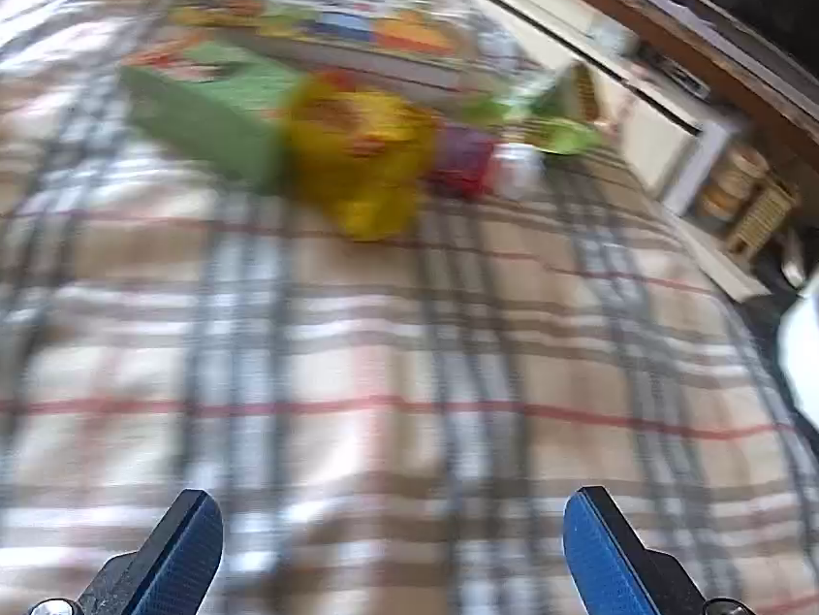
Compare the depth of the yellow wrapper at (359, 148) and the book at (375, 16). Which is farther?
the book
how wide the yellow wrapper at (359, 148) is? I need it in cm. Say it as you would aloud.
five centimetres
